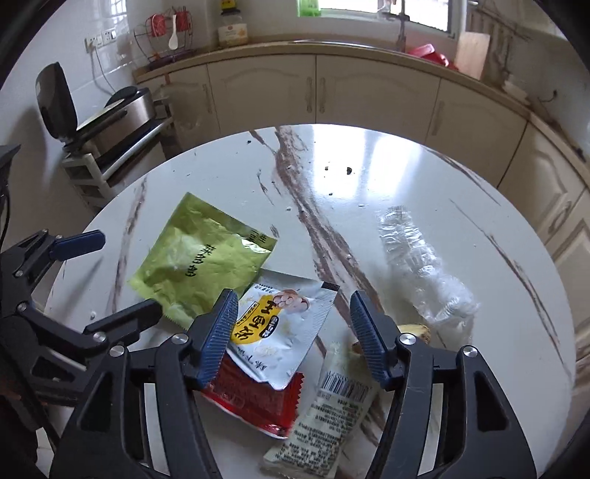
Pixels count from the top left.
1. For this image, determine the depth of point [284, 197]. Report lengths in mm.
193 millimeters
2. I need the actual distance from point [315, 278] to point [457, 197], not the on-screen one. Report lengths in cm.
17.5 centimeters
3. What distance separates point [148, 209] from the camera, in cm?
19.7 centimeters
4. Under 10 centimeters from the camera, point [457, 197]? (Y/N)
N
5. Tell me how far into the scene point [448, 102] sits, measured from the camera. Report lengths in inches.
21.0 inches
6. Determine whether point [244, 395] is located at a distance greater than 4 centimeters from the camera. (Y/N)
Y
